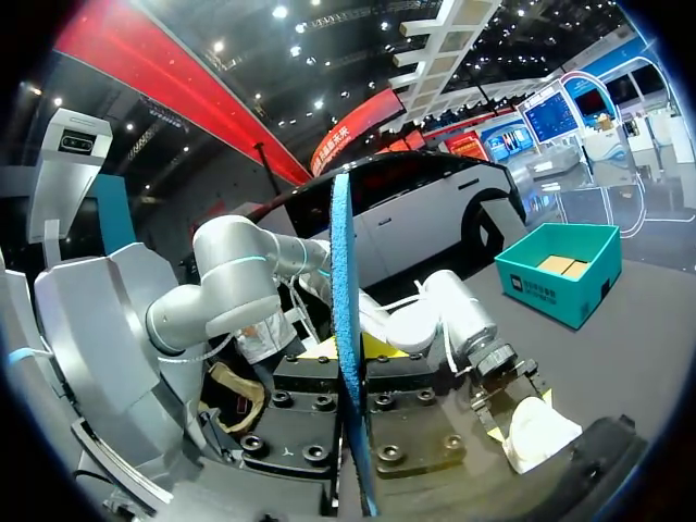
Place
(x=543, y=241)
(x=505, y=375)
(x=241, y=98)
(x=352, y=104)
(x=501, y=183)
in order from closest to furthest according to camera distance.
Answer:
(x=505, y=375) < (x=543, y=241) < (x=501, y=183) < (x=241, y=98) < (x=352, y=104)

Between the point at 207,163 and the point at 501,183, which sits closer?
the point at 501,183

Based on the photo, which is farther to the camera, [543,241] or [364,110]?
[364,110]

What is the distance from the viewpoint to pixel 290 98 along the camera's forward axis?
16.820 ft

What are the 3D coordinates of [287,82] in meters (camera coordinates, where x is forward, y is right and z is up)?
(4.551, -1.661, 4.283)

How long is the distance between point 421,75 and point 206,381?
8016mm

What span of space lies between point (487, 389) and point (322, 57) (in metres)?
6.329

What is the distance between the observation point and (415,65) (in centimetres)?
496.8

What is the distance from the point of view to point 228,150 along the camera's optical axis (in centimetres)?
538.1

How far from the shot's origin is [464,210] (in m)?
2.592

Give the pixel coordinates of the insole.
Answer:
[345, 327]

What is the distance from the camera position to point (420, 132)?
644.2cm

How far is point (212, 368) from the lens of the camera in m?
1.607

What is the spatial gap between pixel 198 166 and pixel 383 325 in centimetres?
713.6

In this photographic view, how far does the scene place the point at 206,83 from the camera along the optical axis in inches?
133.32

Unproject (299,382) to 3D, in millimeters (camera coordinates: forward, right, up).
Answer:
(75, -20, -50)

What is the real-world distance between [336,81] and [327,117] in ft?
4.398

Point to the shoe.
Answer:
(538, 430)

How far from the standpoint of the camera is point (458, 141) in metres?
6.048
